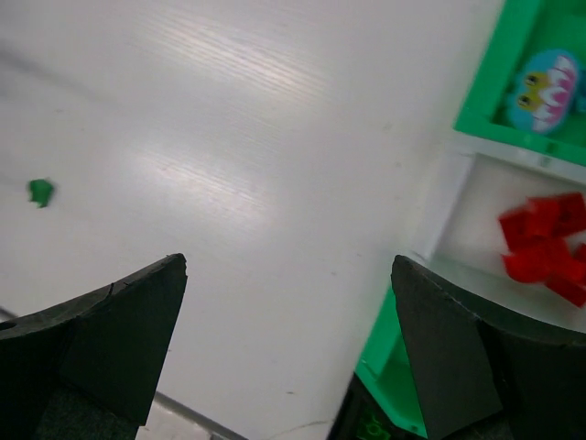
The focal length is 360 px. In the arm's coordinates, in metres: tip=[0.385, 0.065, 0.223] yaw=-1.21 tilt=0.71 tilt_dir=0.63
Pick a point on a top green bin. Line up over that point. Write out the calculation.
Top green bin: pixel (487, 92)
Where the gripper would land: (344, 196)
Offset right in the picture: about 0.110 m
Offset up in the picture: about 0.088 m
Picture right, in the arm's axes = (cos(yaw), sin(yaw)) = (cos(-1.21), sin(-1.21)) = (0.353, -0.936)
Picture up, in the arm's axes = (-sin(yaw), cos(yaw)) = (0.936, 0.353)
Move = offset right * picture right + offset up * picture up = 0.110 * (0.353, -0.936) + 0.088 * (0.936, 0.353) = (0.121, -0.072) m
New position = tip + move = (0.385, 0.065) + (0.121, -0.072) = (0.506, -0.007) m
Length of the move = sqrt(0.121^2 + (-0.072)^2) = 0.141 m
Lined up already (within 0.02 m)? 0.141 >= 0.02, so no
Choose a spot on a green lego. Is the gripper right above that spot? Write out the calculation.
Green lego: pixel (40, 192)
Where the gripper would land: (344, 196)
Offset right in the picture: about -0.353 m
Offset up in the picture: about -0.005 m
Picture right, in the arm's axes = (cos(yaw), sin(yaw)) = (cos(-1.21), sin(-1.21)) = (0.353, -0.936)
Picture up, in the arm's axes = (-sin(yaw), cos(yaw)) = (0.936, 0.353)
Move = offset right * picture right + offset up * picture up = -0.353 * (0.353, -0.936) + (-0.005) * (0.936, 0.353) = (-0.129, 0.329) m
New position = tip + move = (0.385, 0.065) + (-0.129, 0.329) = (0.256, 0.394) m
Length of the move = sqrt((-0.129)^2 + 0.329^2) = 0.353 m
Lined up (within 0.02 m)? 0.353 >= 0.02, so no
